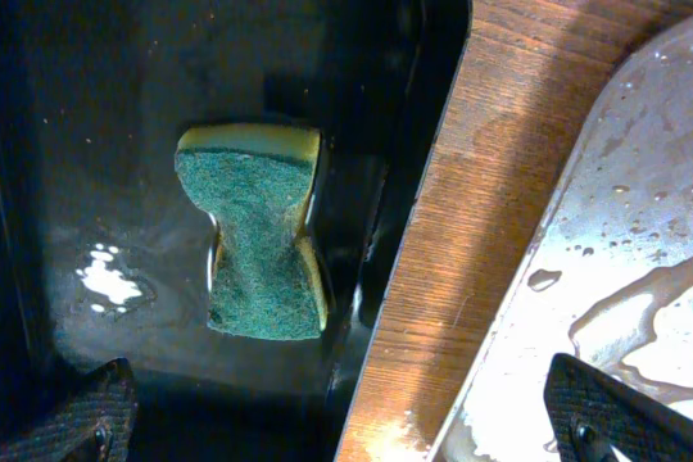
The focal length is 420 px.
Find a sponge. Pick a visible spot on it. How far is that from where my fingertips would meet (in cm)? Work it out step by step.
Where the fingertips would meet: pixel (339, 379), depth ≈ 9.5 cm
Sponge: pixel (244, 162), depth ≈ 15.3 cm
Forward = object depth − fingertip depth = 15.3 − 9.5 = 5.8 cm
Right of the fingertips ≈ -3.6 cm
Down from the fingertips ≈ -5.9 cm
Total distance = √(forward² + right² + down²) = √(5.8² + (-3.6)² + (-5.9)²) = 9.0 cm
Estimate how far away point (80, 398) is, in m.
0.08
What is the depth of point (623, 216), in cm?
19.1
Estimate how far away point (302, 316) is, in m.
0.19
